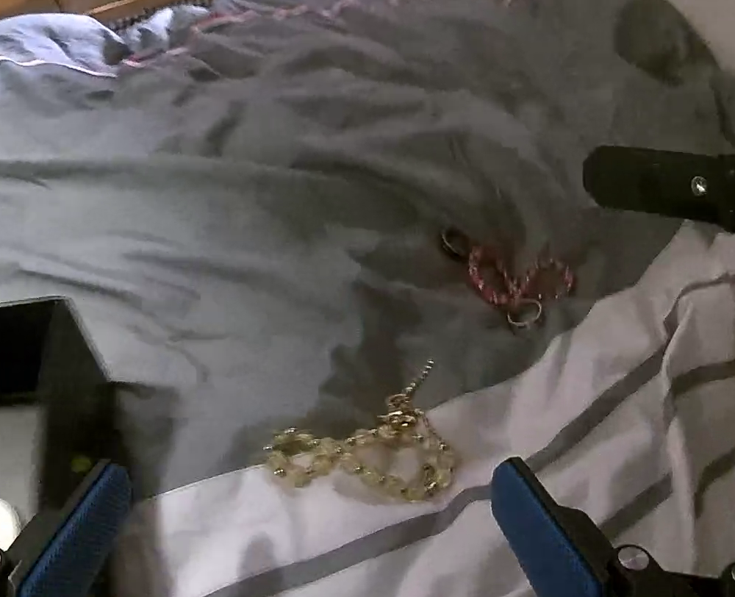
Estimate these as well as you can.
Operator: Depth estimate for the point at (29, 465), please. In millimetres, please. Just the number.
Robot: 152
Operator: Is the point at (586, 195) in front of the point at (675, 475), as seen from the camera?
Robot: No
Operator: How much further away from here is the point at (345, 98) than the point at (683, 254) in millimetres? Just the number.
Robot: 125
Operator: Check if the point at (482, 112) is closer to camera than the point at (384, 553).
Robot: No
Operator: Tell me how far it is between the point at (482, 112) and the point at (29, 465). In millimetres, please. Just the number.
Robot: 380
